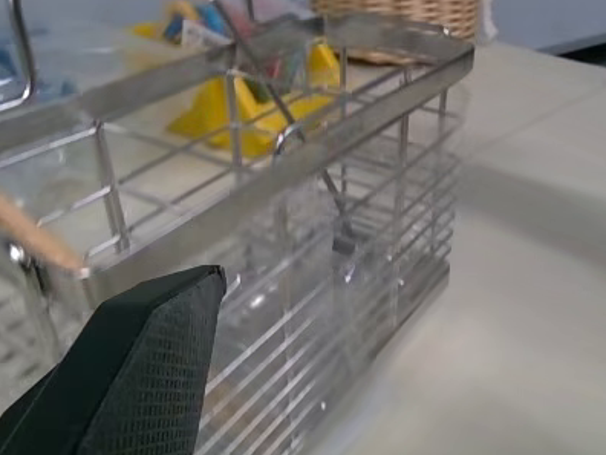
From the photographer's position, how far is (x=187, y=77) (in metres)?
0.238

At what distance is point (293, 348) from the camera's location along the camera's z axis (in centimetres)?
22.6

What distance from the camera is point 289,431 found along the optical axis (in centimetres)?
23.2

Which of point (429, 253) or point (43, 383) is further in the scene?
point (429, 253)

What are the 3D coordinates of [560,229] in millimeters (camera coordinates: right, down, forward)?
(168, 1, 379)

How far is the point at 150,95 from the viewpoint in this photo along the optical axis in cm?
22.9

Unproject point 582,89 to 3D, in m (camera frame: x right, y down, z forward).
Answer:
(0.294, -0.147, 0.609)

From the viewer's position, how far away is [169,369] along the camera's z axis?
8.0 centimetres

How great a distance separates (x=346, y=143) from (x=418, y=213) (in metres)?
0.093

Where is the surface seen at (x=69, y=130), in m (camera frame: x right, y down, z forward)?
(-0.075, -0.031, 0.207)

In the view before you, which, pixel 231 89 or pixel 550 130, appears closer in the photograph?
pixel 231 89

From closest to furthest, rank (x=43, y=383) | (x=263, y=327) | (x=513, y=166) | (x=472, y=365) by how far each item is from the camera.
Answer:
(x=43, y=383)
(x=263, y=327)
(x=472, y=365)
(x=513, y=166)

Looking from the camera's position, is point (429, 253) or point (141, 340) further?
point (429, 253)

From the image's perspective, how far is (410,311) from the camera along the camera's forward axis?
290mm

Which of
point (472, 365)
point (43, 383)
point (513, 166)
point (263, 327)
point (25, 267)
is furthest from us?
point (513, 166)

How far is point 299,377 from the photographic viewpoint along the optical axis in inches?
8.89

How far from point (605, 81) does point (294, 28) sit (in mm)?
505

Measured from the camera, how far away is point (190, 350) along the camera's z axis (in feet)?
0.290

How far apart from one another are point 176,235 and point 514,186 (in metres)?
0.352

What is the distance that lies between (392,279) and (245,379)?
3.86 inches

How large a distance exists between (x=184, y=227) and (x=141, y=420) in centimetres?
6.8

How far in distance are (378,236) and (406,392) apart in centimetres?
7.6

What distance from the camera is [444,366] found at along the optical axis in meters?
0.286
